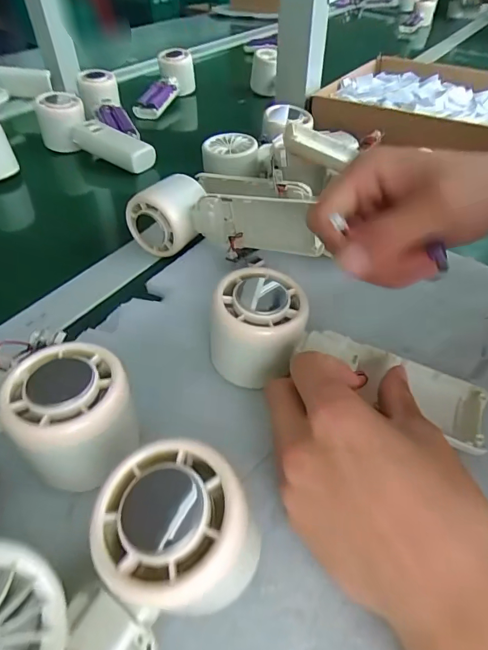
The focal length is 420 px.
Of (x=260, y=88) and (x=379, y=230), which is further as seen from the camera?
(x=260, y=88)

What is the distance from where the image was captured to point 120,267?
362 mm

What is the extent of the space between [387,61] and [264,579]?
2.048 ft

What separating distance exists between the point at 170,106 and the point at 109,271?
0.443m

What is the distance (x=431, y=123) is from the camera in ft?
1.323

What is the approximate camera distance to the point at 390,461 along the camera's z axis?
158mm

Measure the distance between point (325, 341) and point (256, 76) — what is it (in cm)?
60.9

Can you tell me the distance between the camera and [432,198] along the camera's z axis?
7.56 inches

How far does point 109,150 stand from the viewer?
492mm

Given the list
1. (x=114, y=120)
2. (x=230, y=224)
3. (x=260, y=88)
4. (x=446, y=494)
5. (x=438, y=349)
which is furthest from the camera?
(x=260, y=88)

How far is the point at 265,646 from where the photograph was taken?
0.168m

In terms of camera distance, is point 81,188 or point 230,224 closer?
point 230,224

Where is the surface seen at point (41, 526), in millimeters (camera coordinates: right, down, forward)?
(-96, 96, 198)

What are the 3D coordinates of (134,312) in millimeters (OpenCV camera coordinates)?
(-79, -9, 301)

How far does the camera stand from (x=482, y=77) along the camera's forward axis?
0.510 m

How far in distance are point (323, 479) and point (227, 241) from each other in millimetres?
234

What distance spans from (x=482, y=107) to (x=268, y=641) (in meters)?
0.552

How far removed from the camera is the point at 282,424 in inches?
7.53

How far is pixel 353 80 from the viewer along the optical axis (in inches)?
20.00

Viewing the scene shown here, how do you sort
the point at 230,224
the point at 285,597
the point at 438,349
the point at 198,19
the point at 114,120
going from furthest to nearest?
the point at 198,19, the point at 114,120, the point at 230,224, the point at 438,349, the point at 285,597

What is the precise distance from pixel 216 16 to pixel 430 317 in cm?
133.2

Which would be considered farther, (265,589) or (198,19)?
(198,19)

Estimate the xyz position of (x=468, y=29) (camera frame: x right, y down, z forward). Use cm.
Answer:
(59.4, -78.2, 109.5)
